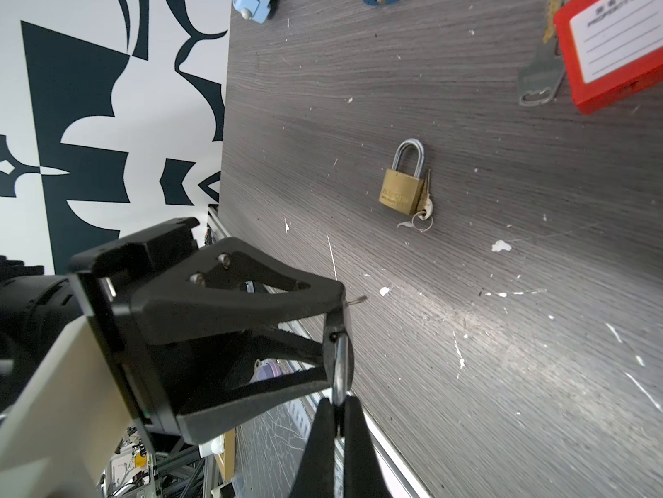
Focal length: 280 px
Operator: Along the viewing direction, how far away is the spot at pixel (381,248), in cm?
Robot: 25 cm
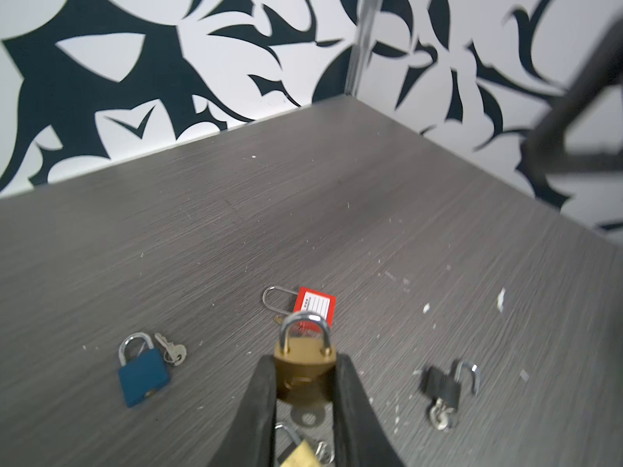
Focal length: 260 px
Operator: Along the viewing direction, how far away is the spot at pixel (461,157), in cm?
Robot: 60 cm
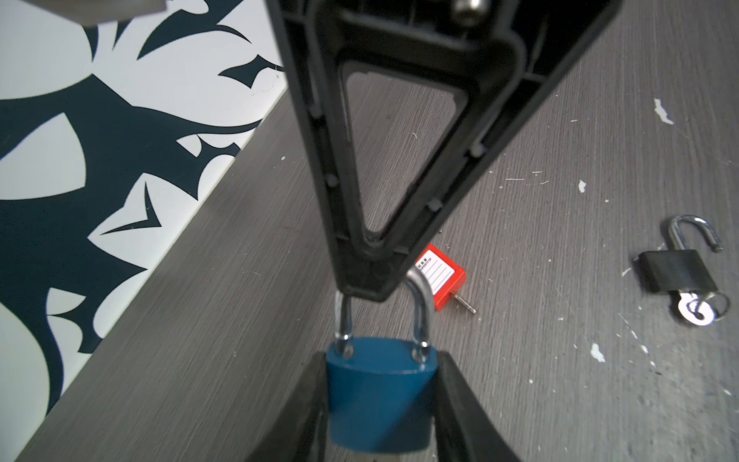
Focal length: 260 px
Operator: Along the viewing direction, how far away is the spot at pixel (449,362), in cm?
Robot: 8 cm
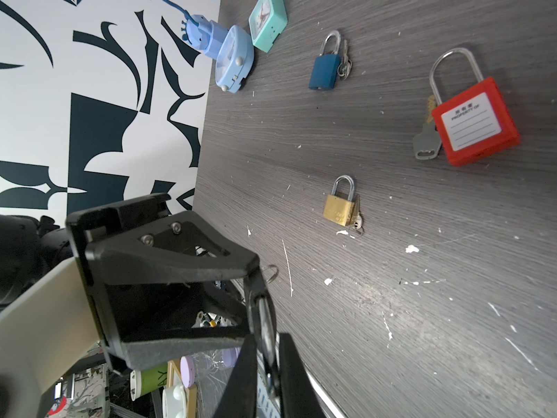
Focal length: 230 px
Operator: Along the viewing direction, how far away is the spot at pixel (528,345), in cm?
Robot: 16 cm
